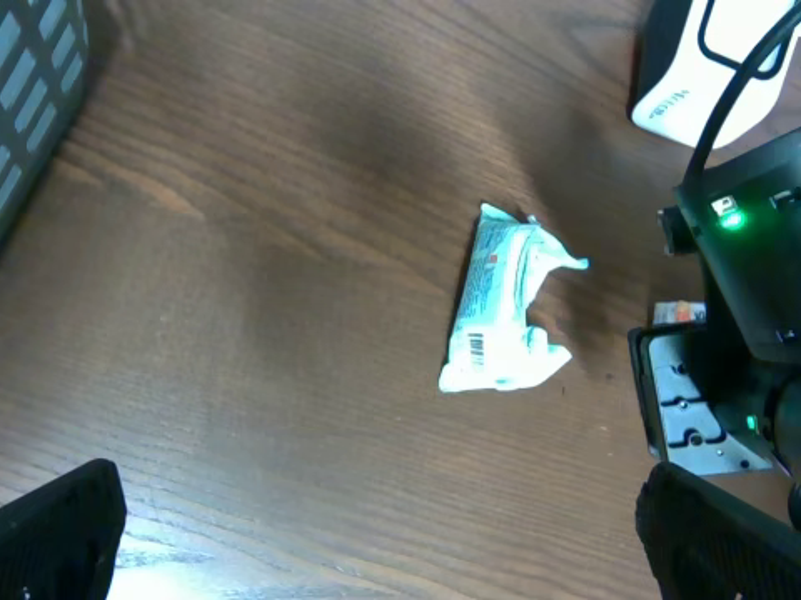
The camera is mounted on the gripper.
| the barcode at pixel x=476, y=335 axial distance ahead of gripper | 223mm. |
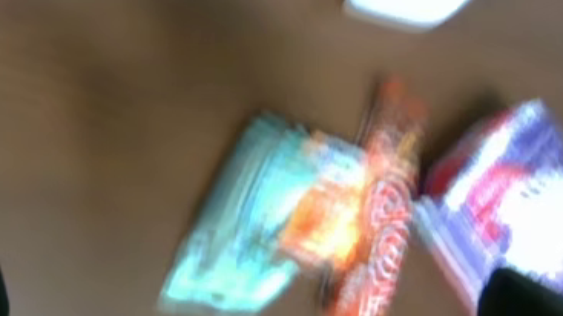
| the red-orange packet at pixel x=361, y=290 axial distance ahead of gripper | 163mm. |
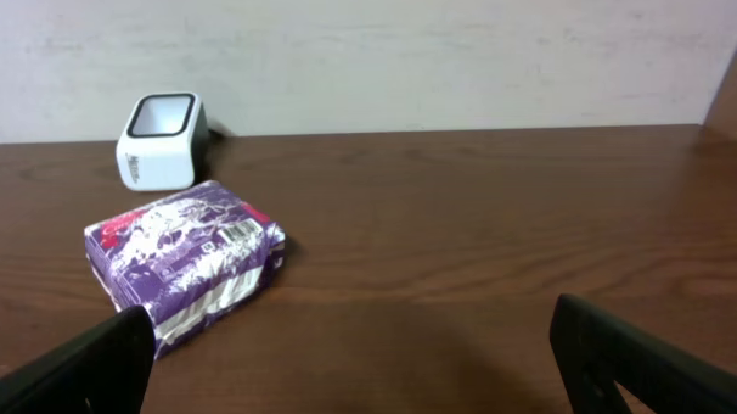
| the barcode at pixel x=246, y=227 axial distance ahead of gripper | 200mm. |
